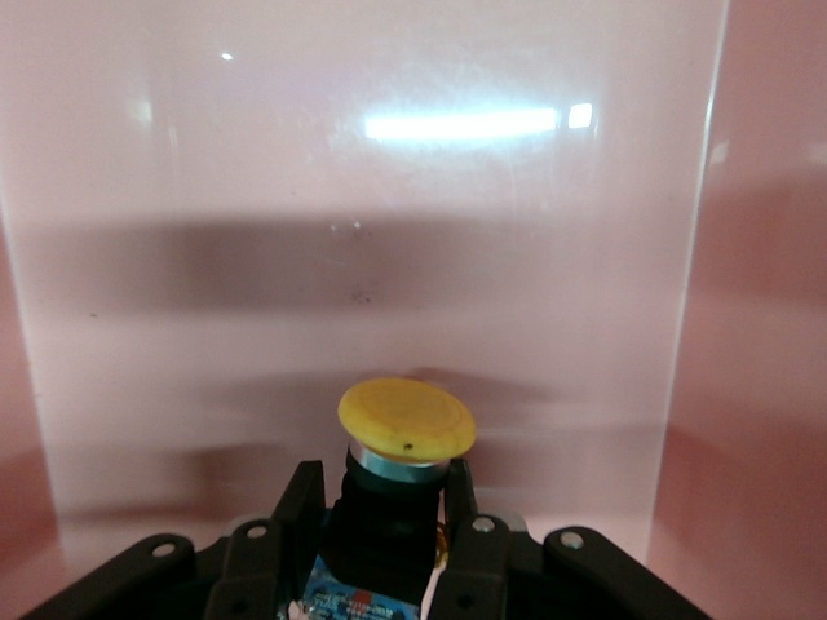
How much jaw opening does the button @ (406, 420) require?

4.1 cm

